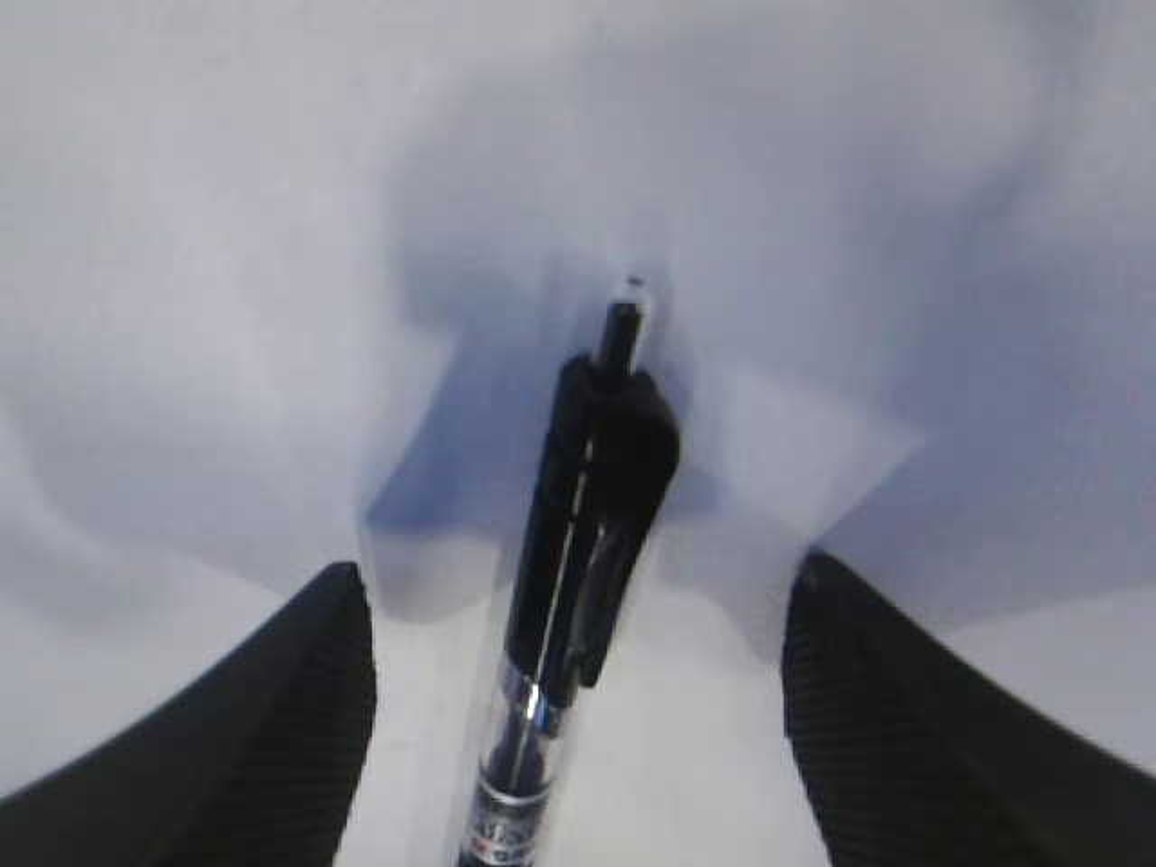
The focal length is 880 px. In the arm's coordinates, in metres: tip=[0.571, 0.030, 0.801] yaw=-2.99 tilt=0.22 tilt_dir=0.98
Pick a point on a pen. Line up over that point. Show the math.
Pen: at (575, 575)
Where the gripper would land: (572, 584)
Gap right in the picture ≈ 0.000 m
Gap up in the picture ≈ 0.008 m
Picture right, in the arm's axes = (cos(yaw), sin(yaw)) = (cos(-2.99), sin(-2.99)) = (-0.989, -0.151)
Picture up, in the arm's axes = (-sin(yaw), cos(yaw)) = (0.151, -0.989)
Move = gap right × picture right + gap up × picture up = 0.000 × (-0.989, -0.151) + 0.008 × (0.151, -0.989) = (0.001, -0.008) m
New position = tip + move = (0.571, 0.030) + (0.001, -0.008) = (0.572, 0.022) m
Length of the move = √(0.001² + (-0.008)²) = 0.008 m
Already lined up (within 0.02 m)? 0.008 < 0.02, so yes
